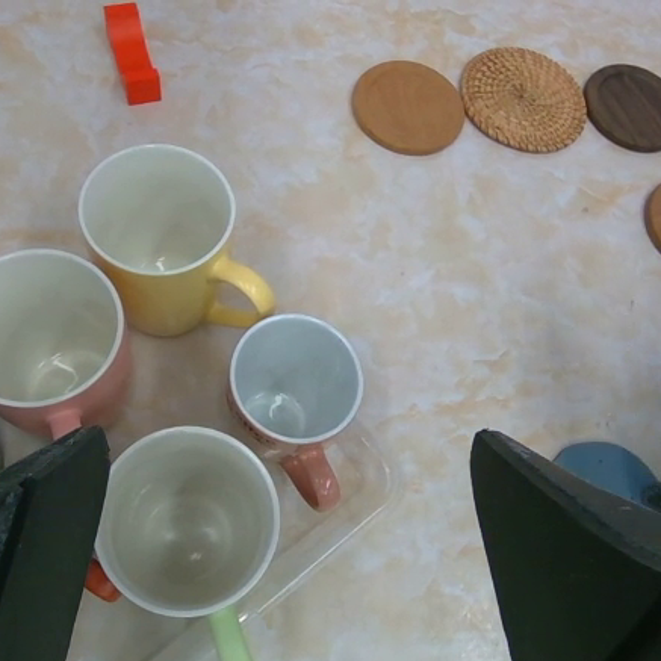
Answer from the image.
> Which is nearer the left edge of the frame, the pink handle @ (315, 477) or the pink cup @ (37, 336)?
the pink cup
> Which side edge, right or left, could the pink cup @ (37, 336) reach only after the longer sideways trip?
right
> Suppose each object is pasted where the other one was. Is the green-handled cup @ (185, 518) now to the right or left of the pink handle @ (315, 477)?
right
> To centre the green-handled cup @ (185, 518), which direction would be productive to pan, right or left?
left
